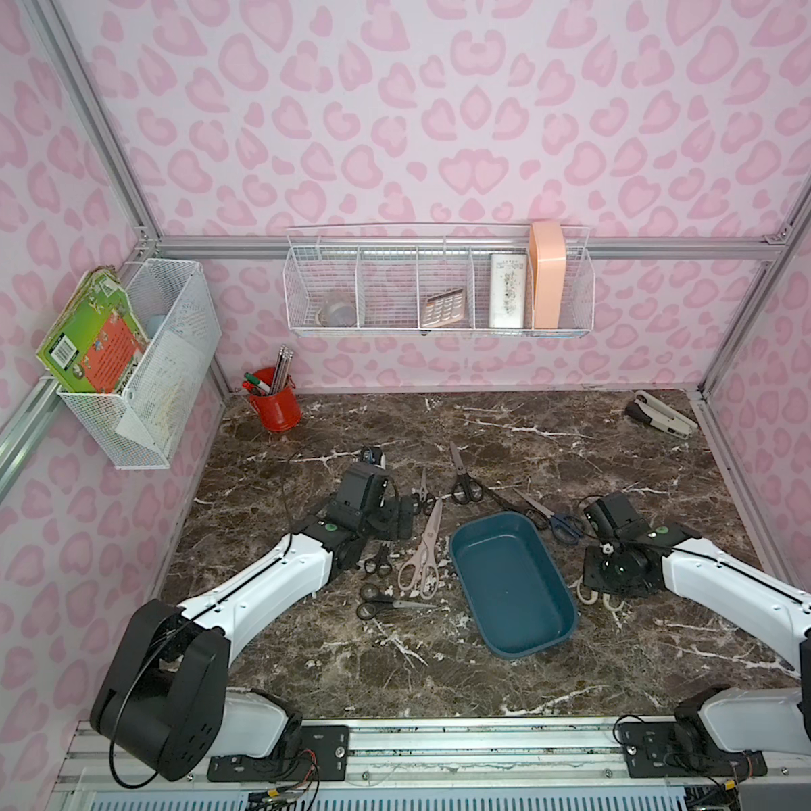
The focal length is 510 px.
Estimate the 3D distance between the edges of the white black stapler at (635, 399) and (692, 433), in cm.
14.3
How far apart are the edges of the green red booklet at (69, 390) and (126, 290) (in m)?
0.18
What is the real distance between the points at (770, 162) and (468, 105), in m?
0.53
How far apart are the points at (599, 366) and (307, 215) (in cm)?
74.2
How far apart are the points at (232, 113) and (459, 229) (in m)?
0.42
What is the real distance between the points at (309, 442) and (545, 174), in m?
0.72
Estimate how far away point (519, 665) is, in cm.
83.5
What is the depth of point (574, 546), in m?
0.97
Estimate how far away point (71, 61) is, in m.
0.73
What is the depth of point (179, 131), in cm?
83.7
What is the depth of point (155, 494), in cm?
100.2
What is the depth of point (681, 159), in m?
0.88
